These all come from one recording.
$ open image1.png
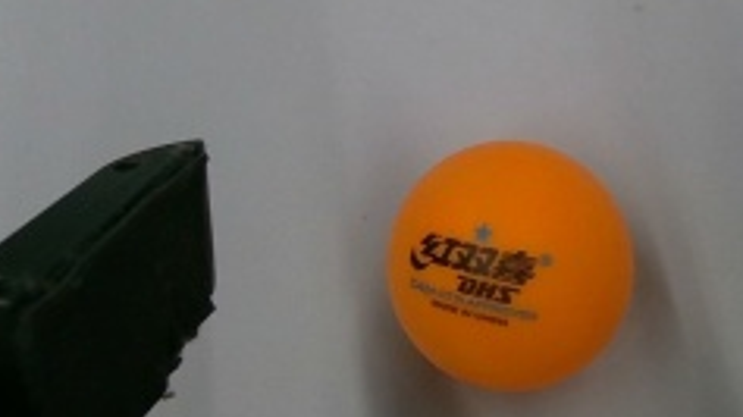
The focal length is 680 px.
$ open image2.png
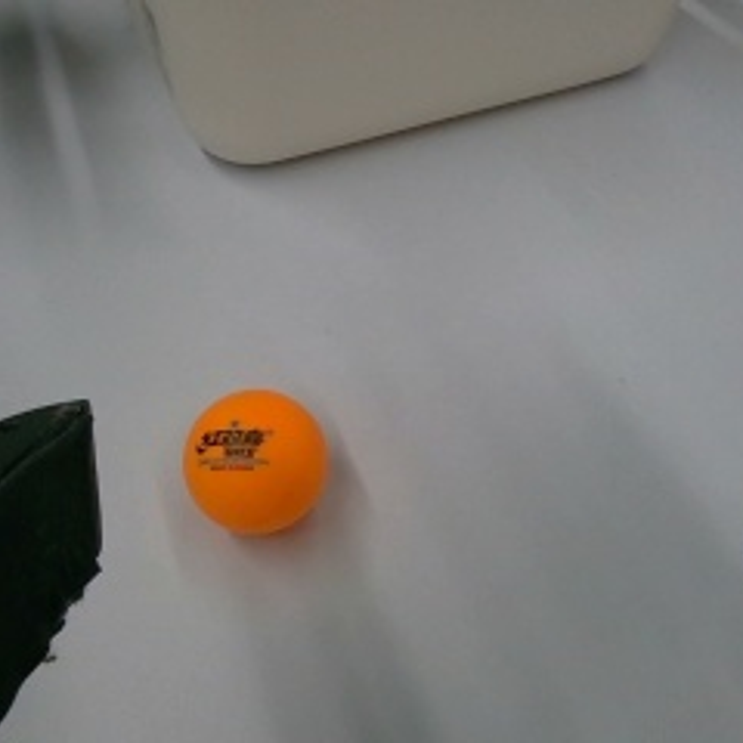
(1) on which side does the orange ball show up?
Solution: Left
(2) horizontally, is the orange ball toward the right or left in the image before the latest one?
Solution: Right
